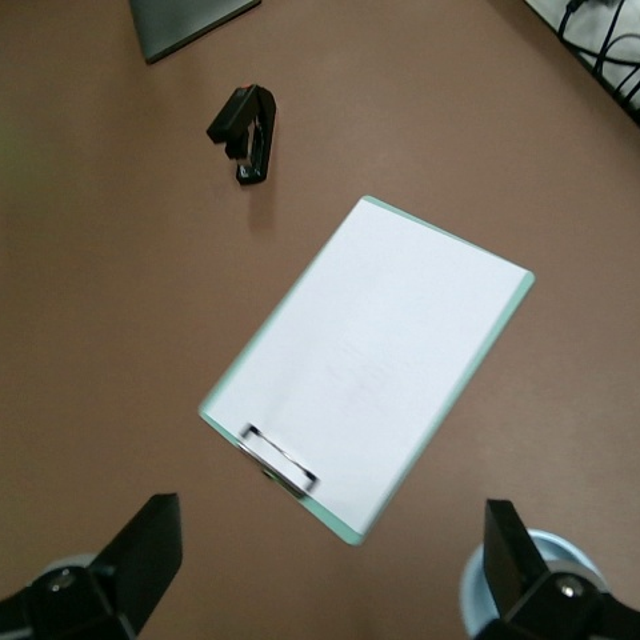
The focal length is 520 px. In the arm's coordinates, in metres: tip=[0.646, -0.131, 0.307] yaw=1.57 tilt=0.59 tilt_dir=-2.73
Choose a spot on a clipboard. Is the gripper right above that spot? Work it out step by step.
Clipboard: pixel (348, 379)
Where the gripper would land: (453, 533)
Gap right in the image ≈ -0.093 m
Gap up in the image ≈ 0.145 m
Image right, in the arm's axes = (cos(yaw), sin(yaw)) = (cos(1.57), sin(1.57)) = (0.001, 1.000)
Image up, in the arm's axes = (-sin(yaw), cos(yaw)) = (-1.000, 0.001)
Move = gap right * image right + gap up * image up = -0.093 * (0.001, 1.000) + 0.145 * (-1.000, 0.001) = (-0.145, -0.093) m
Goal = tip + move = (0.646, -0.131) + (-0.145, -0.093) = (0.501, -0.224) m
Length of the move = sqrt((-0.145)^2 + (-0.093)^2) = 0.172 m
Lined up (within 0.02 m)? 0.172 >= 0.02, so no
